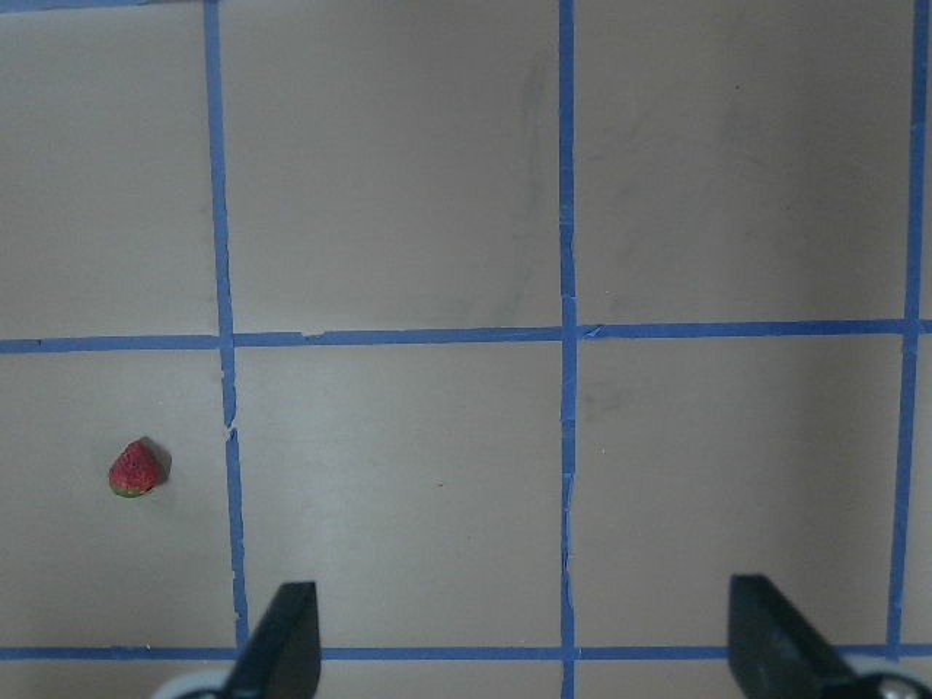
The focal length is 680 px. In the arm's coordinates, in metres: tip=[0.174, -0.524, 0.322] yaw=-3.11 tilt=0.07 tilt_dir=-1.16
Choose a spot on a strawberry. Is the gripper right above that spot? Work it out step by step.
Strawberry: at (134, 472)
Spot straight below the gripper: (502, 414)
Offset right in the picture ≈ -0.255 m
Offset up in the picture ≈ -0.032 m
Picture right, in the arm's axes = (cos(yaw), sin(yaw)) = (cos(-3.11), sin(-3.11)) = (-1.000, -0.032)
Picture up, in the arm's axes = (-sin(yaw), cos(yaw)) = (0.032, -1.000)
Move = offset right * picture right + offset up * picture up = -0.255 * (-1.000, -0.032) + (-0.032) * (0.032, -1.000) = (0.254, 0.040) m
New position = tip + move = (0.174, -0.524) + (0.254, 0.040) = (0.428, -0.484) m
Length of the move = sqrt(0.254^2 + 0.040^2) = 0.257 m
Lined up (within 0.02 m)? 0.257 >= 0.02, so no
